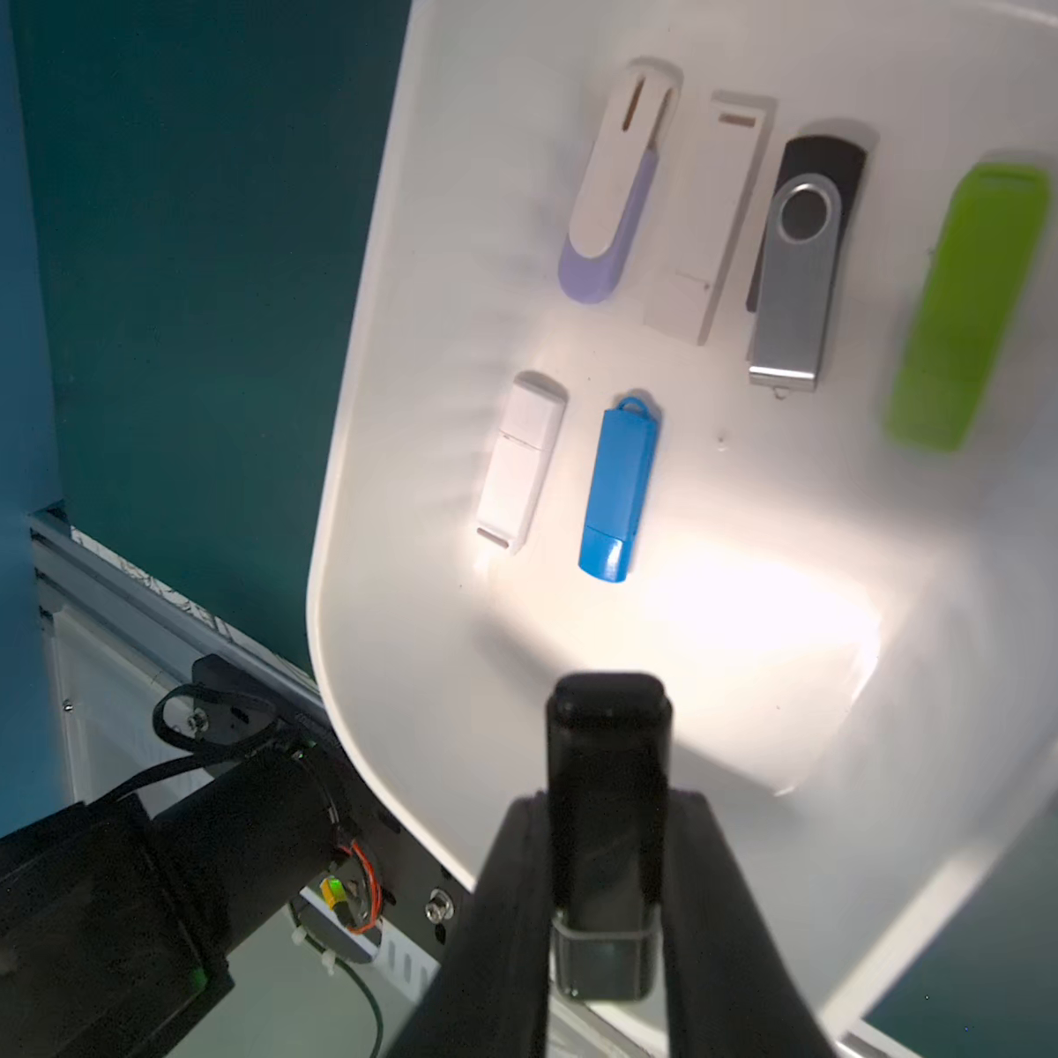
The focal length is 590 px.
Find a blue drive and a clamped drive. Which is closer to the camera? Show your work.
Blue drive: at (616, 494), depth ≈ 18.4 cm
Clamped drive: at (607, 733), depth ≈ 8.1 cm
Comparison: 8.1 < 18.4
Closer: clamped drive
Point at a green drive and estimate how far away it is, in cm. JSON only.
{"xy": [970, 301], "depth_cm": 13.7}
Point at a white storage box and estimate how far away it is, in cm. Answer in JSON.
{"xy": [346, 549], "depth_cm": 18.1}
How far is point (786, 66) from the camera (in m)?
0.147
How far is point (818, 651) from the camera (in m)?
0.169
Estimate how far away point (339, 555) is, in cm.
18.0
